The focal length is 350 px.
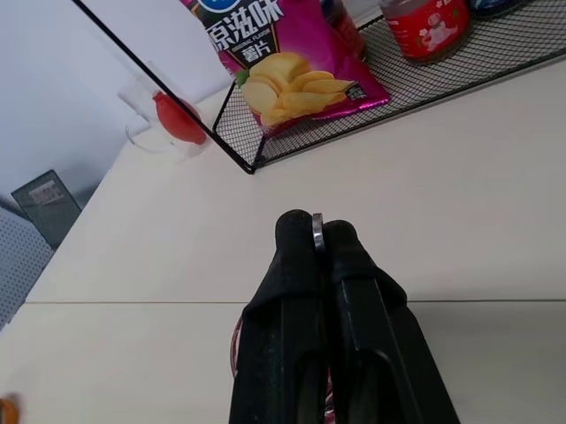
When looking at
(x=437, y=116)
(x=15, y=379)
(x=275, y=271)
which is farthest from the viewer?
(x=15, y=379)

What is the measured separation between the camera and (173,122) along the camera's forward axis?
463 millimetres

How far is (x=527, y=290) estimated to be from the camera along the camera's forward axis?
16.1cm

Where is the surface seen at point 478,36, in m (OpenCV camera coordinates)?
(0.164, -0.145, 0.281)

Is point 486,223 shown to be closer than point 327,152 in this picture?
Yes

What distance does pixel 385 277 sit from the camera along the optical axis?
0.072 meters

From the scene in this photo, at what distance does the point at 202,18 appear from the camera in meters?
0.270

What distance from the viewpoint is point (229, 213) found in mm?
356

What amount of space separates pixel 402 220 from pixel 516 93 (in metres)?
0.113

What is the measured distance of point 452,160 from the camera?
0.748 ft

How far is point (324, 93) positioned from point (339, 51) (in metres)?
0.036

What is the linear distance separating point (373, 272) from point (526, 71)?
0.243m

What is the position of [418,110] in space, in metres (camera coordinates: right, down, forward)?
(0.111, -0.081, 0.274)

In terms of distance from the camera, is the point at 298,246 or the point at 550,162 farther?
the point at 550,162

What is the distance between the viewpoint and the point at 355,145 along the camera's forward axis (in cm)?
29.6

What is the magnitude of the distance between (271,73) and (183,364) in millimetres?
243

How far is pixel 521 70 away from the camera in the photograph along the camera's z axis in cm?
23.4

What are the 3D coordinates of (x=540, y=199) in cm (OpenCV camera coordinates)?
(13.7, -0.8, 18.0)

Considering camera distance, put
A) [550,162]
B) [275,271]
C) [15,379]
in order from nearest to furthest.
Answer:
[275,271]
[550,162]
[15,379]

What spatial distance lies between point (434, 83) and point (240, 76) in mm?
161

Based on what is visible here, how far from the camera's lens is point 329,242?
85 millimetres

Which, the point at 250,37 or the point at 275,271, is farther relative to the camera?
the point at 250,37

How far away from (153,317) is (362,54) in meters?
0.334
